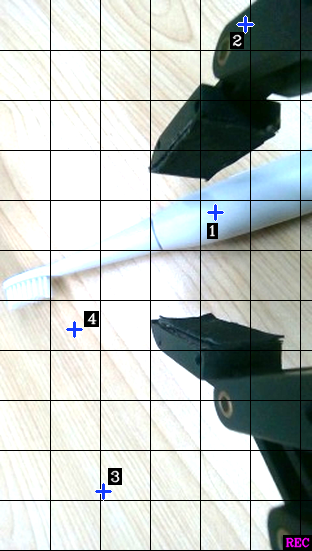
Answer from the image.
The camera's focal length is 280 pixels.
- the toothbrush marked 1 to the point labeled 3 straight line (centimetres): 14.6
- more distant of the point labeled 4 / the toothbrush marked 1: point labeled 4
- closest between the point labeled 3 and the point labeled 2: point labeled 2
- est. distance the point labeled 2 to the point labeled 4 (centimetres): 13.4
